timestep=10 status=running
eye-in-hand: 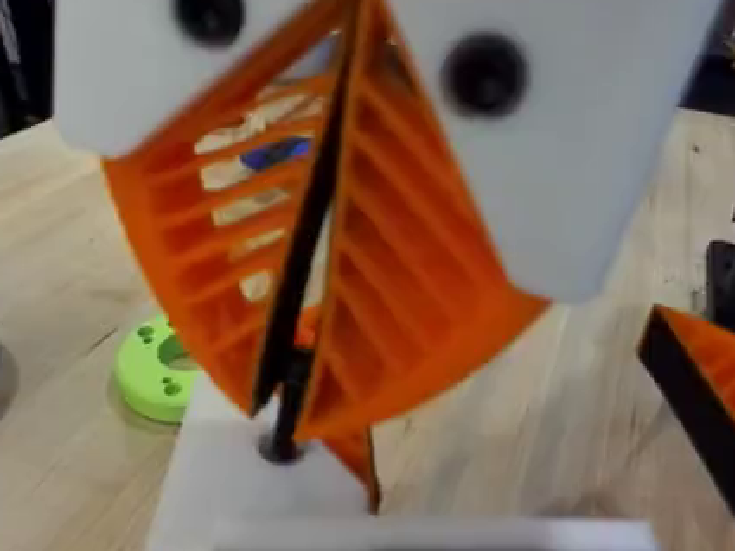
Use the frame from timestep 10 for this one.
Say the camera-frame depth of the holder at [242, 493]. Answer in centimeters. about 11.6cm
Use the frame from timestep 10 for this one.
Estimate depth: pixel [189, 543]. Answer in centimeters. about 10.6cm
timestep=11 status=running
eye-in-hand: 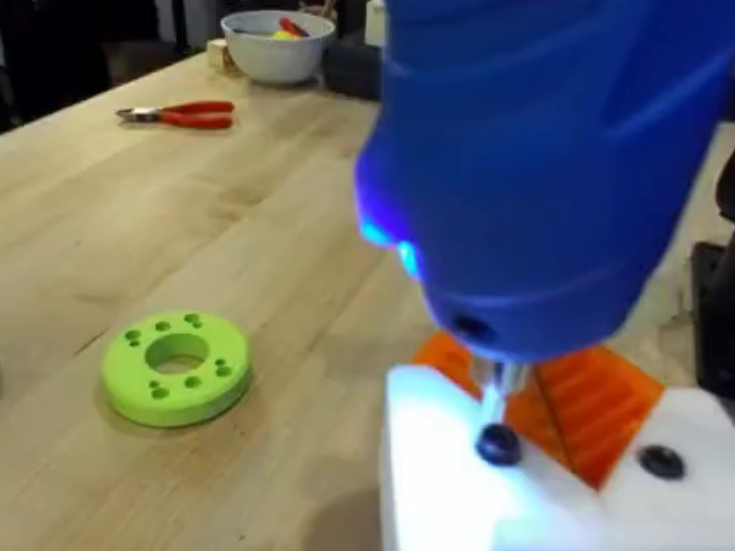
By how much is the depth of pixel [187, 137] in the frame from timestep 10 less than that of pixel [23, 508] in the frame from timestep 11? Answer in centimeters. 19.0cm
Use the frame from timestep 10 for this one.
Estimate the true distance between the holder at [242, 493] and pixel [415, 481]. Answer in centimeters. about 24.2cm
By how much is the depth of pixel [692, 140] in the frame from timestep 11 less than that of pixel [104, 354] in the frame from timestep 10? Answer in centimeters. 31.6cm
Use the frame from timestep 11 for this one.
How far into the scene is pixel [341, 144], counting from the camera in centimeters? about 71.7cm
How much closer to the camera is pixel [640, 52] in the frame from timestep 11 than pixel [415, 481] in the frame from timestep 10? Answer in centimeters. 26.0cm
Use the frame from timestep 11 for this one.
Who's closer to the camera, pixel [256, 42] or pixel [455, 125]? pixel [455, 125]
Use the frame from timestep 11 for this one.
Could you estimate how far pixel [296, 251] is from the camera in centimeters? about 52.7cm
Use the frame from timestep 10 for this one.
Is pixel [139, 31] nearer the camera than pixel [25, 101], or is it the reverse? pixel [139, 31]
